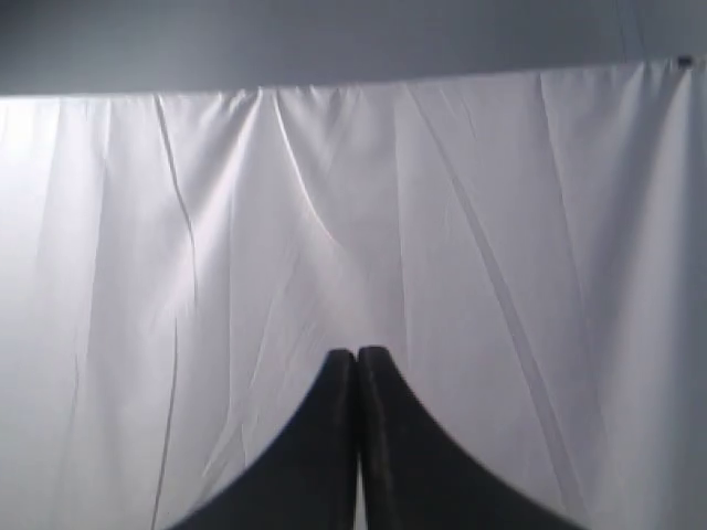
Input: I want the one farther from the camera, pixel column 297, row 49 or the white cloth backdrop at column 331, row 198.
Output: Pixel column 297, row 49
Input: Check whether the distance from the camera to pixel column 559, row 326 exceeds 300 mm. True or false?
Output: True
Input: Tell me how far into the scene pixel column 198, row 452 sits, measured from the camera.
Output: ~818 mm
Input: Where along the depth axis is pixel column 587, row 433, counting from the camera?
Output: ~738 mm
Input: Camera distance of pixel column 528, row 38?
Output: ~1039 mm
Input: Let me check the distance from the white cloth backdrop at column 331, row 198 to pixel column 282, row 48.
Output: ~404 mm
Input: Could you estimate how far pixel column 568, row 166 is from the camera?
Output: ~865 mm
